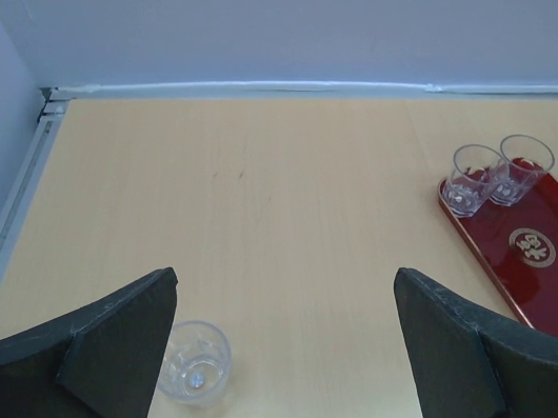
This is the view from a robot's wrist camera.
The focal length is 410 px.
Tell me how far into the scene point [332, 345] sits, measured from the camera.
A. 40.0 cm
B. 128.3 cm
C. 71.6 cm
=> A.
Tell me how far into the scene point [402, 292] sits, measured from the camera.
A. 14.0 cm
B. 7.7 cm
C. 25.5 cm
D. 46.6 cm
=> A.
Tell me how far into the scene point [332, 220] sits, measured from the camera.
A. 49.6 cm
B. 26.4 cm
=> A.
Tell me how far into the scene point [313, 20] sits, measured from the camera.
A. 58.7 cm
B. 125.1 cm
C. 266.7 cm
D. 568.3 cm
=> A.
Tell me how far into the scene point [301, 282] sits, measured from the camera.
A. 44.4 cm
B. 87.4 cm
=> A.
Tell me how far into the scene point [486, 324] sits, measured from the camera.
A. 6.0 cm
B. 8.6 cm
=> B.
